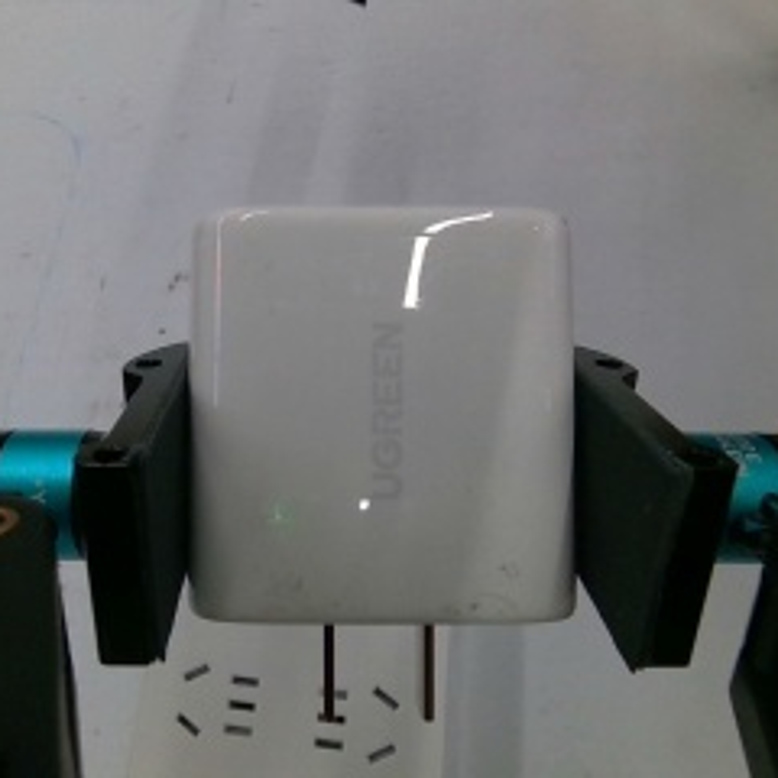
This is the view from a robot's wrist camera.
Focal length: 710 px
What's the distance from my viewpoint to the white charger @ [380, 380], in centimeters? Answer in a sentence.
The camera sees the white charger @ [380, 380] at a depth of 7.7 centimeters.
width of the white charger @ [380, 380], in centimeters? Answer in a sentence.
The span of the white charger @ [380, 380] from edge to edge is 4.2 centimeters.
